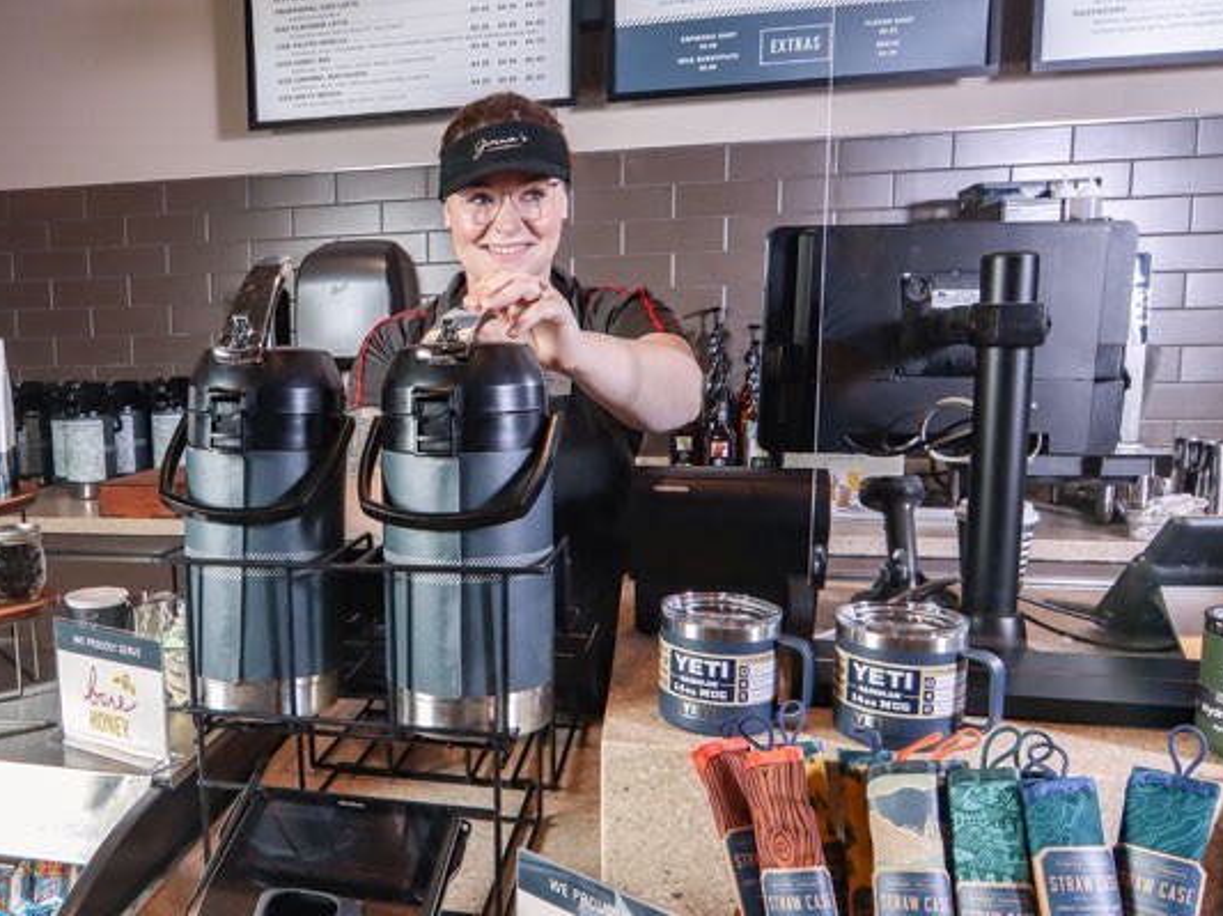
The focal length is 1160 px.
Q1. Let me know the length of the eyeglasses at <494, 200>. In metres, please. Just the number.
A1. 0.147

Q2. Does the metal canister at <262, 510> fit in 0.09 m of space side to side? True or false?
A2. false

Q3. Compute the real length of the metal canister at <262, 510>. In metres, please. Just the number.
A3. 0.376

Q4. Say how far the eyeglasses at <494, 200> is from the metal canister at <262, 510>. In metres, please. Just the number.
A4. 0.949

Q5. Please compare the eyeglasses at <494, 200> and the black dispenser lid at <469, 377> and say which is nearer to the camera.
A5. black dispenser lid

